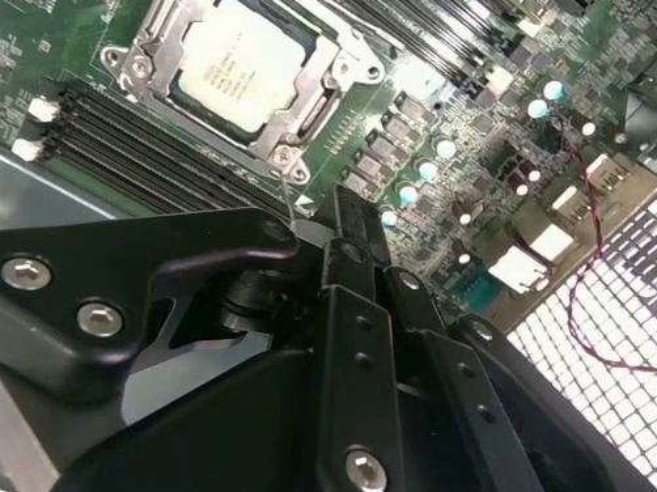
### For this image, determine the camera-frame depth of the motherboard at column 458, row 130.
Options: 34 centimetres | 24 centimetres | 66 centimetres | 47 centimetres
24 centimetres

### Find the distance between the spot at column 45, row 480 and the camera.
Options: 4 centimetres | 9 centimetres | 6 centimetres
6 centimetres

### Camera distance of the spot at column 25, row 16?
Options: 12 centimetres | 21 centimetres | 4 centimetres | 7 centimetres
21 centimetres

